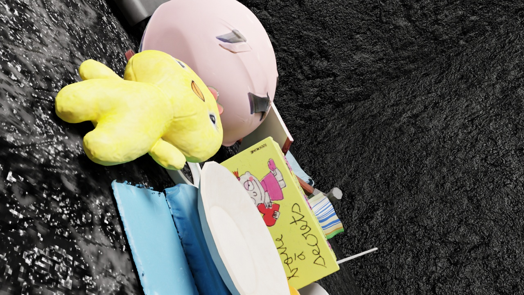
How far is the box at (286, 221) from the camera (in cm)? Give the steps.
Endpoints: (247, 148), (319, 279)
True size: about 23.4 cm
Apparent size = sqrt((319 - 247)^2 + (279 - 148)^2) = 149 px
Focal length: about 380 px
Depth = focal length * true size / apparent size = 380 * 23.4 / 149 = 59.7 cm
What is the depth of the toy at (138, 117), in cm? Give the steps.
Endpoints: (55, 110), (221, 110)
True size: about 16.8 cm
Apparent size = 221 - 55 = 166 px
Depth = focal length * true size / apparent size = 380 * 16.8 / 166 = 38.5 cm
